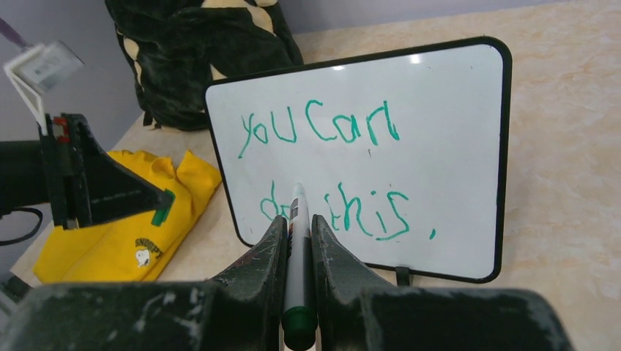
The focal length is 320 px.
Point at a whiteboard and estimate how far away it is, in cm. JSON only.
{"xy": [378, 127], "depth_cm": 28.2}
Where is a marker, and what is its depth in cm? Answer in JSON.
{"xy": [298, 308], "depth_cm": 8.5}
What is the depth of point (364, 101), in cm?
27.7
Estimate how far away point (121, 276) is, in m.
0.450
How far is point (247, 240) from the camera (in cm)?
41.0
